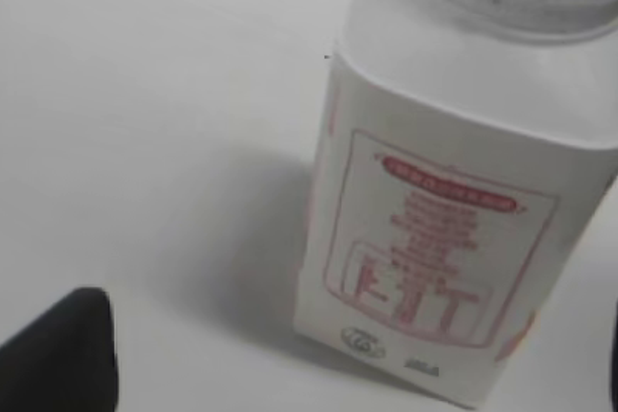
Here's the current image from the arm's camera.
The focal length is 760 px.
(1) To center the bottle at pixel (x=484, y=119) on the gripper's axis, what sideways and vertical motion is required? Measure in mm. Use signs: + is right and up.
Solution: (+19, +33)
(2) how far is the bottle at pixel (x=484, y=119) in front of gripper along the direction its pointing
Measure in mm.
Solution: 13
